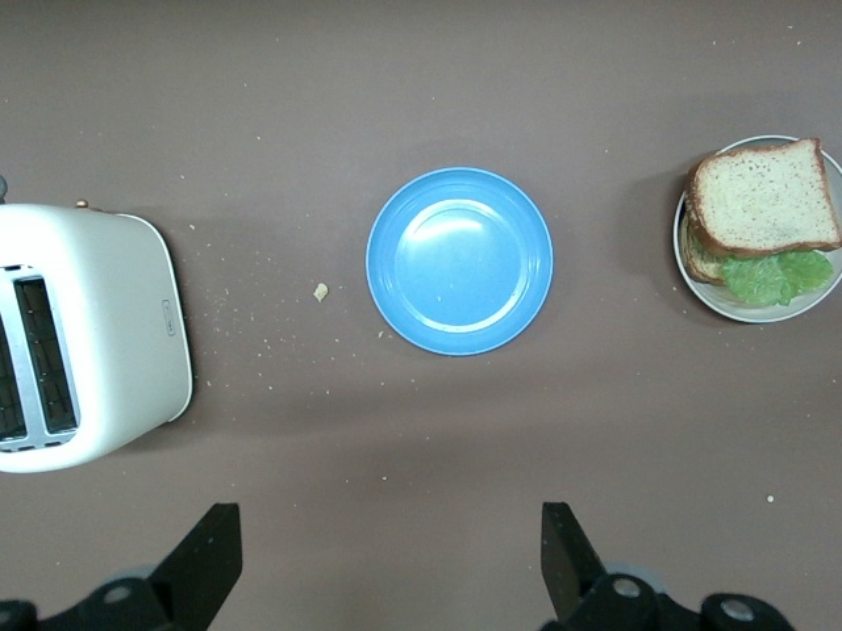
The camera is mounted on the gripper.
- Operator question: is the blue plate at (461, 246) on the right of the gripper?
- yes
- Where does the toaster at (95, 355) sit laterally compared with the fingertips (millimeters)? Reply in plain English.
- The lateral move that lines the hand up with the toaster at (95, 355) is 261 mm left.
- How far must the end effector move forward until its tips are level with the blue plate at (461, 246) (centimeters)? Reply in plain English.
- The approach depth from the fingertips to the blue plate at (461, 246) is about 40.2 cm.
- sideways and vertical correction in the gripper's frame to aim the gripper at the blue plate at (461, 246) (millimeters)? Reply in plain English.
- The in-plane displacement from the gripper axis to the blue plate at (461, 246) amounts to 48 mm right and 108 mm up.
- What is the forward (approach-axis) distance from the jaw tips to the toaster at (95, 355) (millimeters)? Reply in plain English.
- Moving straight along its axis, the tool tip reaches the level of the toaster at (95, 355) after 252 mm.
